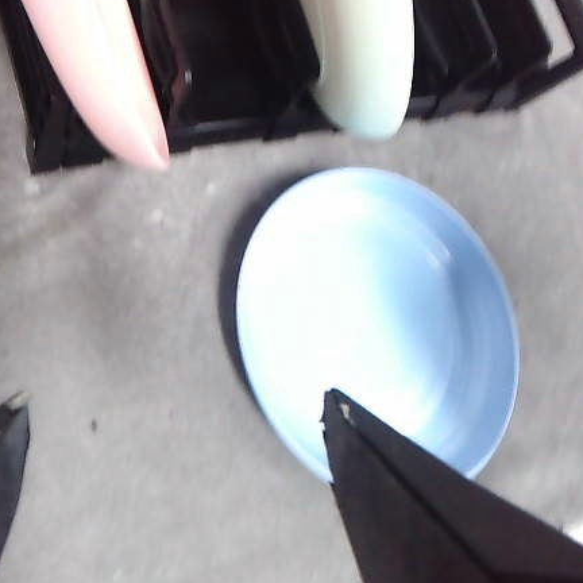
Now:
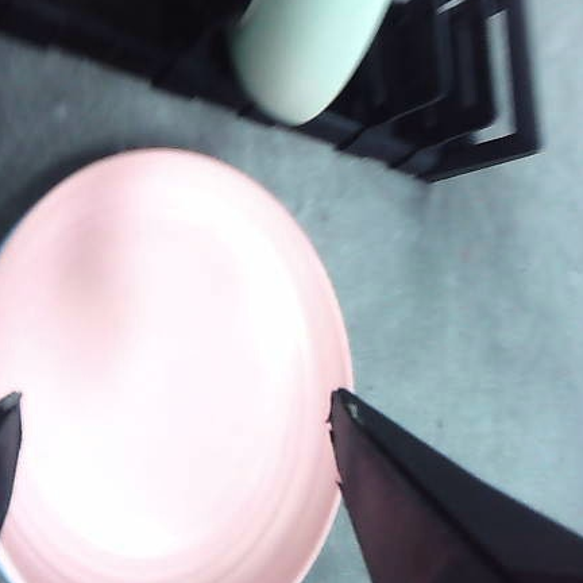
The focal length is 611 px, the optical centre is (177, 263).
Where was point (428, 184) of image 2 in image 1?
[517, 112]
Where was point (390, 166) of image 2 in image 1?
[476, 113]
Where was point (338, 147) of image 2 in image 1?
[423, 118]
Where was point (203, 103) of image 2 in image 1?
[304, 136]
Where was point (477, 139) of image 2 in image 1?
[545, 66]
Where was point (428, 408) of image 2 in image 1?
[577, 301]
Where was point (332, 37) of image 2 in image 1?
[386, 86]
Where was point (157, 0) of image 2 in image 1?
[247, 79]
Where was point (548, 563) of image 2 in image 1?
on the gripper
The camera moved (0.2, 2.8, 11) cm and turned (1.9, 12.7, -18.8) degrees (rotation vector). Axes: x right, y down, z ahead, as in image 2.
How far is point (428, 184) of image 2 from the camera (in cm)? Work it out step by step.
Same point in image 1: (517, 112)
Lens distortion: small
Without the rotation = (517, 112) rotated by (-1.9, -12.7, 18.8) degrees = (381, 231)
Parallax in x = 381 − 428 = -47 px
Pixels from centre = 381 − 177 = 204 px
Depth = (focal length × move right − pixels from centre × move ahead) / parallax = (611 × 0.2 − 204 × 11) / (-47) = (122.2 − 2244) / (-47) = -2121.8 / (-47) = 45.1 cm
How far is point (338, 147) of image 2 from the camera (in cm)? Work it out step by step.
Same point in image 1: (423, 118)
Lens distortion: small
Without the rotation = (423, 118) rotated by (-1.9, -12.7, 18.8) degrees = (305, 207)
Parallax in y = 207 − 147 = 60 px
Pixels from centre = 207 − 263 = -56 px
Depth = (focal length × move down − pixels from centre × move ahead) / parallax = (611 × 2.8 − (-56) × 11) / 60 = (1710.8 − (-616)) / 60 = 2326.8 / 60 = 38.8 cm
